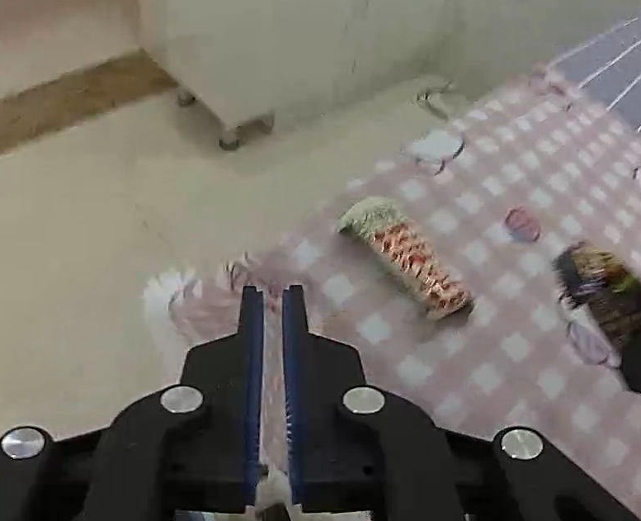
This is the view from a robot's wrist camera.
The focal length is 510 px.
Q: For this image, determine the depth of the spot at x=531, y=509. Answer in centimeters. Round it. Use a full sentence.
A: The range from the camera to the spot at x=531, y=509 is 5 centimeters.
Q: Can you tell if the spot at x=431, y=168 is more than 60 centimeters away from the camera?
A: No
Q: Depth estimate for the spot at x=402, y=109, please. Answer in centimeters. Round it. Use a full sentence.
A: The spot at x=402, y=109 sits 152 centimeters from the camera.
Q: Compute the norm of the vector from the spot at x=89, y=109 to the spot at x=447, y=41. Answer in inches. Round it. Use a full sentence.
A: Taking depth into account, the spot at x=89, y=109 and the spot at x=447, y=41 are 47 inches apart.
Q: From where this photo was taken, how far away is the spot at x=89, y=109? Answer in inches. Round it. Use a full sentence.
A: The depth of the spot at x=89, y=109 is 50 inches.
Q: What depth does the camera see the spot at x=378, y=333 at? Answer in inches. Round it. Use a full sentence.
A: Measured from the camera, the spot at x=378, y=333 is 8 inches away.
